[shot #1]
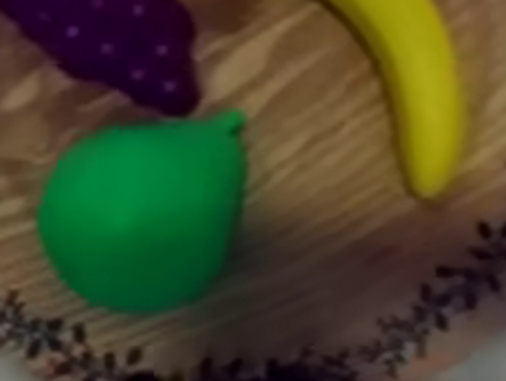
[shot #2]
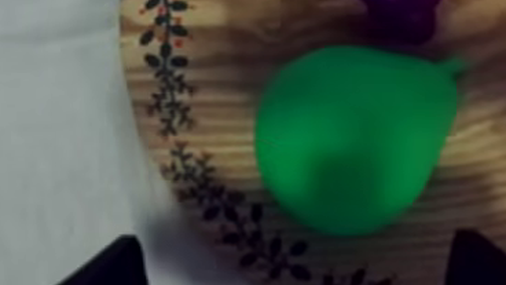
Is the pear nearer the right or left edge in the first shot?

Left

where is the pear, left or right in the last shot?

Right

